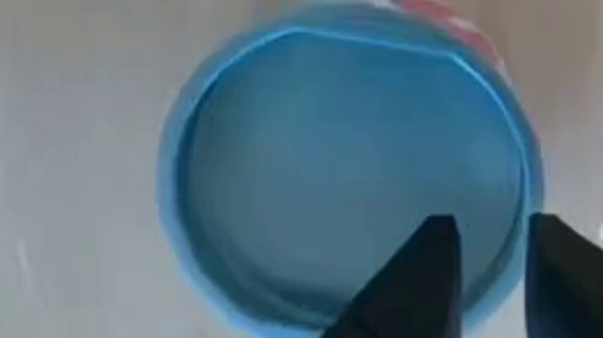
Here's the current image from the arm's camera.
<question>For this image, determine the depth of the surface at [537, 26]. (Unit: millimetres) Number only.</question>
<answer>136</answer>
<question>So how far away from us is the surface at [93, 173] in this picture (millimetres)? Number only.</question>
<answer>167</answer>
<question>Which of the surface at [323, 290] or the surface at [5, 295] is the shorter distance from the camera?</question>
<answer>surface at [323, 290]</answer>
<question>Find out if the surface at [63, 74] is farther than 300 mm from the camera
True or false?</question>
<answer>False</answer>
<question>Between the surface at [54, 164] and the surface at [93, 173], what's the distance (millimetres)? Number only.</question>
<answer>9</answer>
